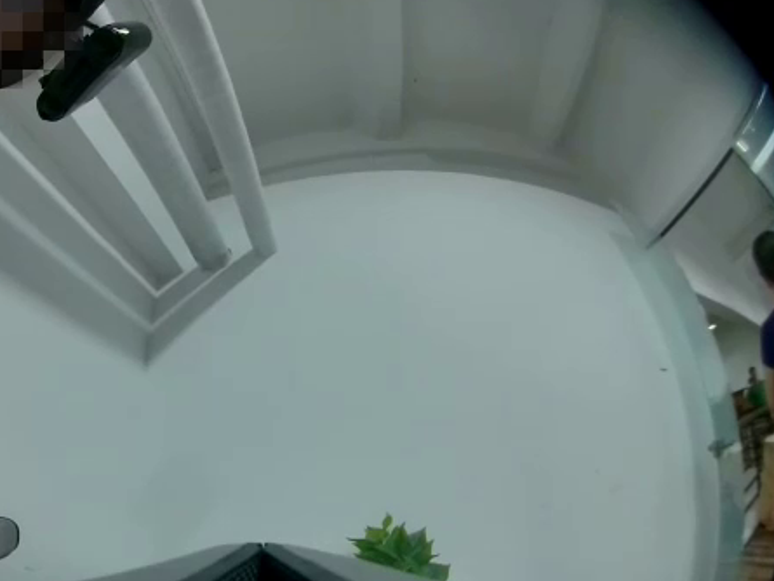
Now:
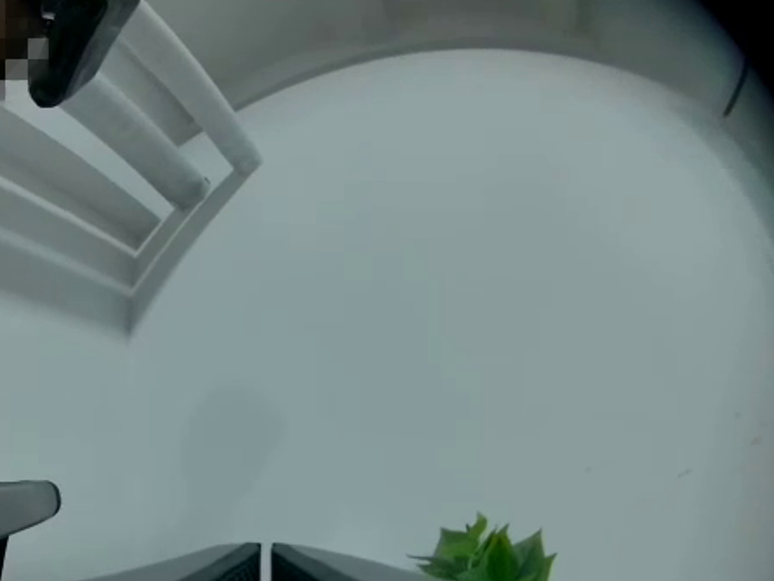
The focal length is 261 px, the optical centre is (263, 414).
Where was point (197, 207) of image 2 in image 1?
[218, 273]
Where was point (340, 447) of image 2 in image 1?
[306, 472]
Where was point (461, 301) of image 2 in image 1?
[390, 391]
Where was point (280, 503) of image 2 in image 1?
[264, 506]
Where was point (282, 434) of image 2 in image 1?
[269, 459]
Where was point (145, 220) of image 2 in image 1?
[168, 264]
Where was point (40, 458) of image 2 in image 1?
[74, 457]
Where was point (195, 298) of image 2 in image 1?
[211, 351]
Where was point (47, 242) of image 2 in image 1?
[94, 272]
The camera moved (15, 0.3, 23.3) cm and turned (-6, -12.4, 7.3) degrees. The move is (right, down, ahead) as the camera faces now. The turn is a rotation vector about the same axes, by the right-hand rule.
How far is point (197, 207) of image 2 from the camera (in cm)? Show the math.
Match in image 1: (218, 273)
Lens distortion: too large to triangulate
Estimated depth ≈ 67.2 cm
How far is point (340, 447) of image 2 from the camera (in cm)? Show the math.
Match in image 1: (306, 472)
Lens distortion: small
With the camera's turn undone = (306, 472) rotated by (6, 12.4, -7.3) degrees = (372, 437)
Disparity in x = 372 - 340 = 32 px
Pixels from centre = 372 - 263 = 109 px
Depth = (focal length * move right - pixels from centre * move ahead) / disparity = (261 * 15 - 109 * 23.3) / 32 = (3915 - 2539.7) / 32 = 1375.3 / 32 = 43.0 cm
